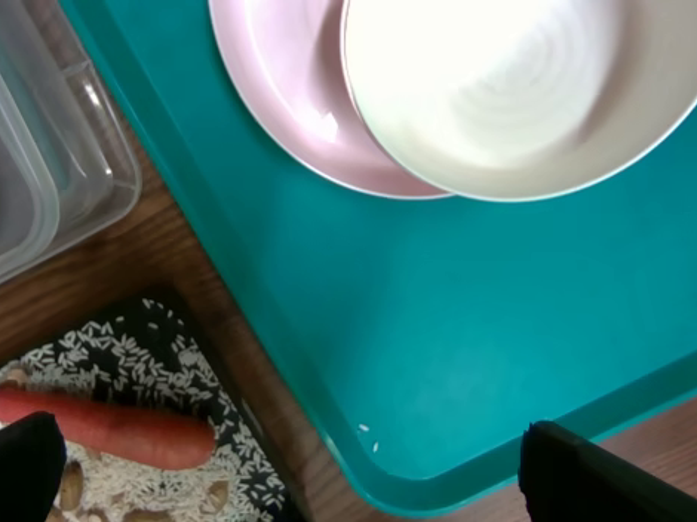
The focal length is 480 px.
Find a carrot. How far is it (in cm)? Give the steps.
Pixel: (154, 438)
Opposite edges: (83, 444), (93, 402)
Size in pixels = √((93 − 83)² + (444 − 402)²) = 43 px
Physical size ≈ 2.1 cm
Distance from the camera = focal length × physical size ÷ size in pixels = 480 × 2.1 ÷ 43 = 23.4 cm
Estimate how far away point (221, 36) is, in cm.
21.1
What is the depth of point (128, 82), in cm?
21.9
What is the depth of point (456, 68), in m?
0.225
